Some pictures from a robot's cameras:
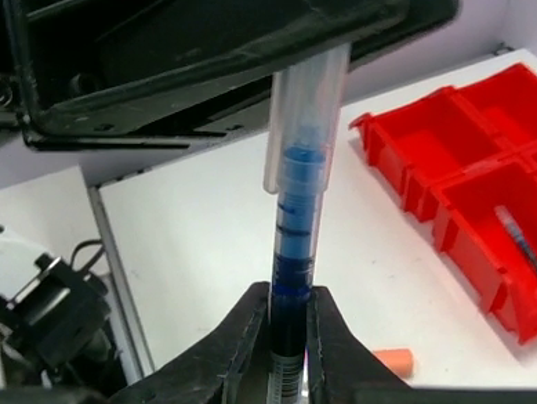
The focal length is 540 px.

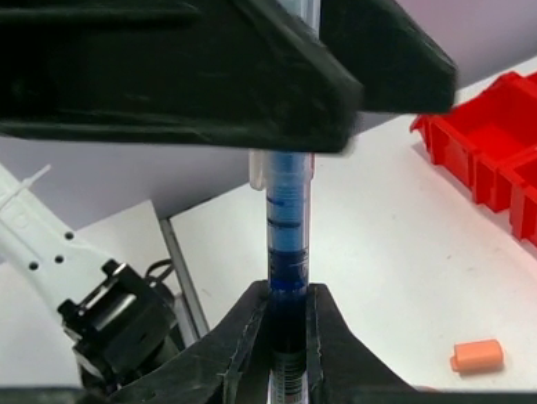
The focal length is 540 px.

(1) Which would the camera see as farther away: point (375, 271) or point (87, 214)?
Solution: point (87, 214)
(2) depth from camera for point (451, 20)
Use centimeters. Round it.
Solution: about 77 centimetres
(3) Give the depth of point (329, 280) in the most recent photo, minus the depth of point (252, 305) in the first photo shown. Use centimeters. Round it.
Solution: 46 centimetres
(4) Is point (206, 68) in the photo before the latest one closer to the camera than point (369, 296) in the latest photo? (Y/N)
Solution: Y
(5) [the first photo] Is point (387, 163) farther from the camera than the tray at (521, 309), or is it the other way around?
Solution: point (387, 163)
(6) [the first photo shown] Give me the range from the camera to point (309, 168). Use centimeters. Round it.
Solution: about 11 centimetres
